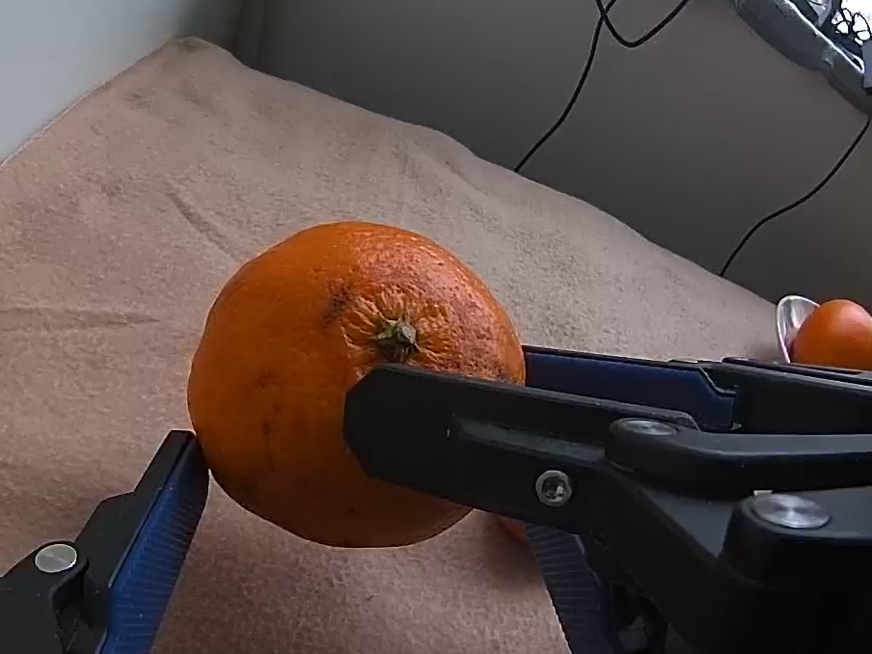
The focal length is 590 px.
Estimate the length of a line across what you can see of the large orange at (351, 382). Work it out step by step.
True span: about 6.5 cm
Opposite edges: (289, 531), (413, 234)
Span in pixels = sqrt((413 - 289)^2 + (531 - 234)^2) = 322 px
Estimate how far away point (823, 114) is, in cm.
40.1
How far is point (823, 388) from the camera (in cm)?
9.3
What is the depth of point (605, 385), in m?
0.127
